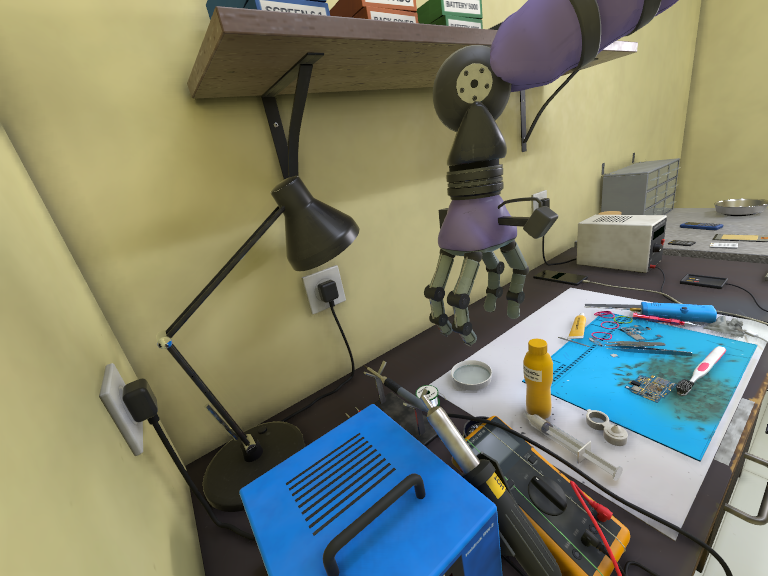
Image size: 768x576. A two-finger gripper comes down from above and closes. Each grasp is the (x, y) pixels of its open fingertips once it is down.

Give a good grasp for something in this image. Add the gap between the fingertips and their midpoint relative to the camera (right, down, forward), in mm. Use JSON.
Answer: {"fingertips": [[451, 393], [475, 382]], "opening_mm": 56, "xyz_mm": [158, 199, 652]}

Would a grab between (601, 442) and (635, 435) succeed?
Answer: Yes

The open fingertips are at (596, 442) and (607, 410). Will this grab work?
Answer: Yes

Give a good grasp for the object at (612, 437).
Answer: [[581, 413], [631, 444]]

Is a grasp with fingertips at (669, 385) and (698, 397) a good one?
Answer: Yes

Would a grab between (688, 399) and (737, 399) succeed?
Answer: No

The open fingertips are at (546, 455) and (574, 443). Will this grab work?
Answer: No

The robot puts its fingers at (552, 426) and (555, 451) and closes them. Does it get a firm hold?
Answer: No

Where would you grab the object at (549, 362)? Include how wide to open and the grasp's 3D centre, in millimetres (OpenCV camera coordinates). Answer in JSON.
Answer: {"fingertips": [[519, 350], [555, 374]], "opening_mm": 76, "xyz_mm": [242, 117, 521]}

